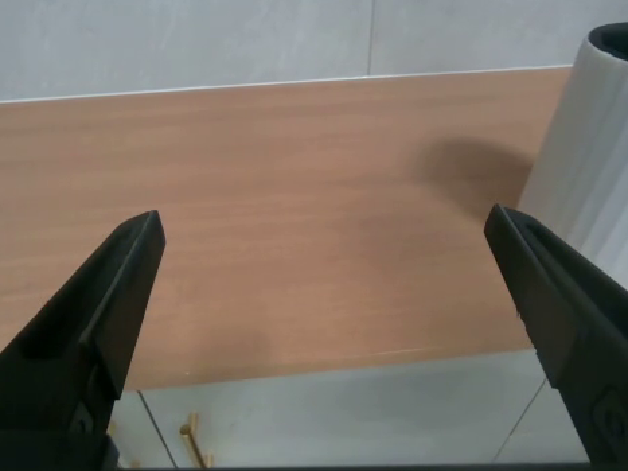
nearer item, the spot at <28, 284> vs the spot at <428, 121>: The spot at <28, 284>
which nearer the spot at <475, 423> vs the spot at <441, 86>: The spot at <475, 423>
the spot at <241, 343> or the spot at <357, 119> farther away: The spot at <357, 119>
